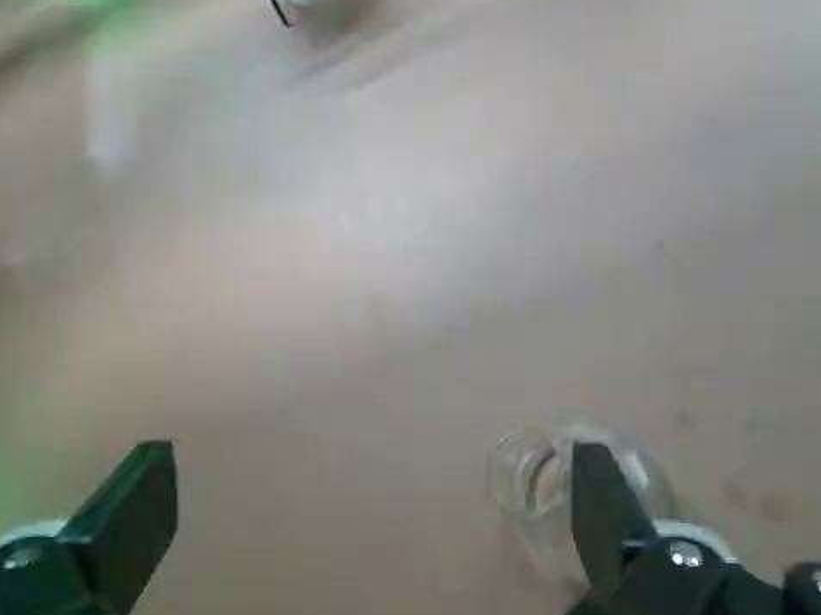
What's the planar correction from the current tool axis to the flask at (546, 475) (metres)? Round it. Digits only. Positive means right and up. (0.09, -0.14)
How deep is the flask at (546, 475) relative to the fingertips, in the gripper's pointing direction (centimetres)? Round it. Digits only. 24
